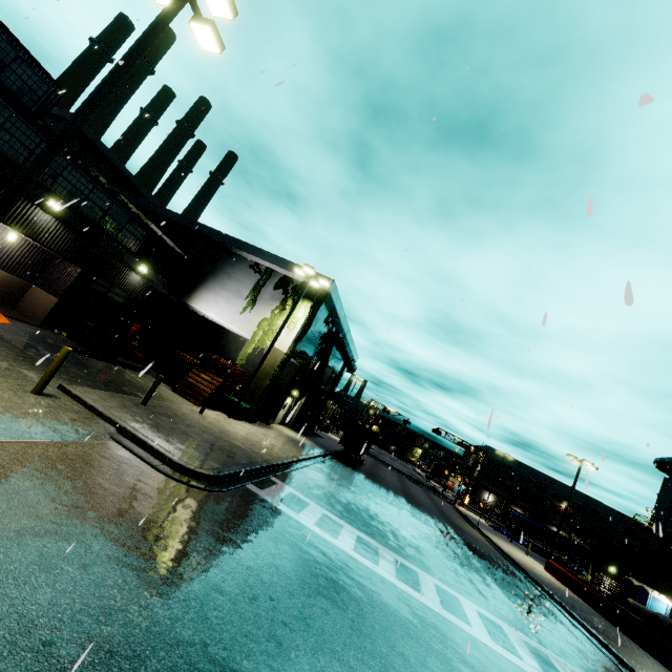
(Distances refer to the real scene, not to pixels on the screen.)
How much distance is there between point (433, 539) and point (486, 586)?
12.6 feet

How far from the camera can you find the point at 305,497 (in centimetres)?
1281

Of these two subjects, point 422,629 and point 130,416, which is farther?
point 130,416

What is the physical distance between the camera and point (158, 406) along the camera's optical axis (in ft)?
43.0

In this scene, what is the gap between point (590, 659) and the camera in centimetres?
1194

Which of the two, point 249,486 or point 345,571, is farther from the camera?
point 249,486

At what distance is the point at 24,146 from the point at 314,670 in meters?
19.6

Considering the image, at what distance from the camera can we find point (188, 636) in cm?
418

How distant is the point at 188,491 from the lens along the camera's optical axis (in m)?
8.05

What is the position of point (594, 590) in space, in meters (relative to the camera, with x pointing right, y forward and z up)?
(17.06, 22.14, -16.78)

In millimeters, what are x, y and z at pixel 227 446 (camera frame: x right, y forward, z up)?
(-4142, 12805, -4222)

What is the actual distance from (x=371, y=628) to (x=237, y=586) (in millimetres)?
2891

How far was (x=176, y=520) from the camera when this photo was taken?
6590mm

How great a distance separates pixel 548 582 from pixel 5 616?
29.7 metres

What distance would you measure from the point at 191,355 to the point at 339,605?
24327mm

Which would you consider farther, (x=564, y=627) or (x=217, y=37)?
(x=564, y=627)

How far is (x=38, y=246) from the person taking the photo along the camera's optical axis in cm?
1714

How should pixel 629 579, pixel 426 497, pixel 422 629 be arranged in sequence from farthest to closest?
pixel 426 497
pixel 629 579
pixel 422 629

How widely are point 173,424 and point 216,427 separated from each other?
10.8ft

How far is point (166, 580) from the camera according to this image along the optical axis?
4.91 metres

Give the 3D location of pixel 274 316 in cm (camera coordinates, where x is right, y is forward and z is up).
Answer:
(-421, 2305, 133)

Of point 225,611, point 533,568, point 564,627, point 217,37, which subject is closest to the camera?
point 225,611

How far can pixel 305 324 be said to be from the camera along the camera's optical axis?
890 inches
